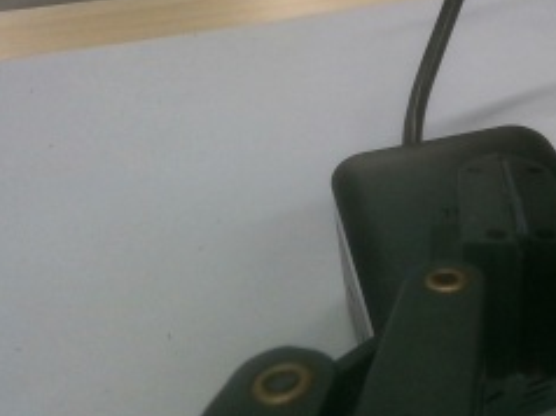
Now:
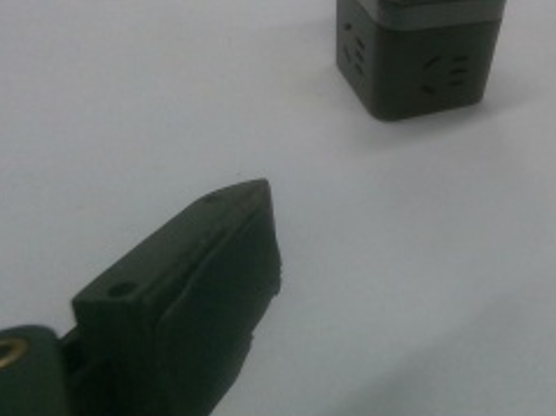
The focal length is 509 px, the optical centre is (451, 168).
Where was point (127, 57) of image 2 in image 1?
[42, 296]
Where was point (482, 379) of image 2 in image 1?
out of view
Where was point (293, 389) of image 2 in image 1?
out of view
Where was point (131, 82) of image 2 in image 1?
[28, 361]
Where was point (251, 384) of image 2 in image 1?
out of view
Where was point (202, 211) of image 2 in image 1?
on the gripper
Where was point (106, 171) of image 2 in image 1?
out of view
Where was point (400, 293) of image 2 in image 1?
out of view
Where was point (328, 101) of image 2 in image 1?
hidden
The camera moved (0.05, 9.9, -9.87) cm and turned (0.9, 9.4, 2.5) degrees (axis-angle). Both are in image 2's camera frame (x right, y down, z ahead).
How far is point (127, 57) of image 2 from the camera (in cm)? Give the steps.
Same point in image 1: (42, 296)
Lens distortion: small
Corrected for the turn = (42, 296) rotated by (-0.9, -9.4, -2.5) degrees = (-113, 350)
Disparity in y = 350 − 57 = 293 px
Pixels from centre = 350 − 168 = 182 px
Depth = (focal length × move down − pixels from centre × move ahead) / disparity = (509 × 9.9 − 182 × (-9.87)) / 293 = (5039.1 − (-1796.34)) / 293 = 6835.44 / 293 = 23.3 cm
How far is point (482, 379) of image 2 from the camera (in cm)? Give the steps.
Same point in image 1: out of view, so can't triangulate
Estimated depth ≈ 14.8 cm
